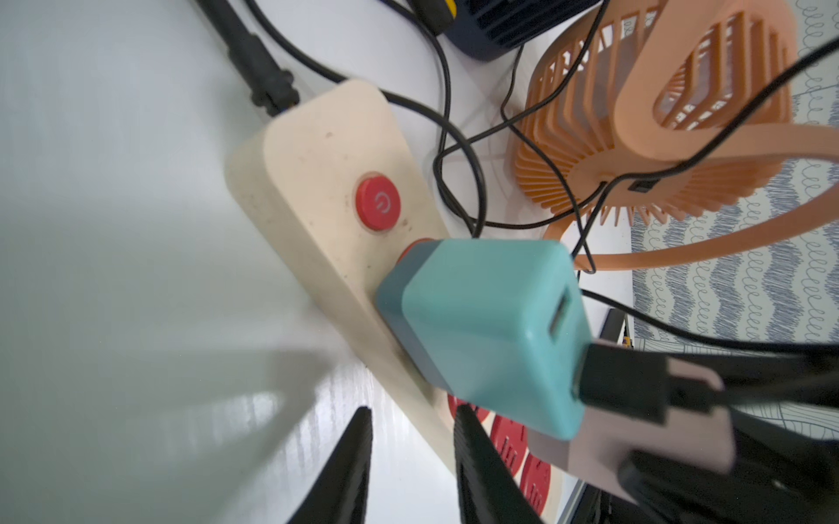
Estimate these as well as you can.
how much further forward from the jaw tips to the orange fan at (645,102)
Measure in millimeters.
81 mm from the fingertips.
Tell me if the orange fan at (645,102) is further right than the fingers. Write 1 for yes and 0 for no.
1
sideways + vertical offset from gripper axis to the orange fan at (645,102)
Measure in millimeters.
It's 101 mm right and 86 mm up.
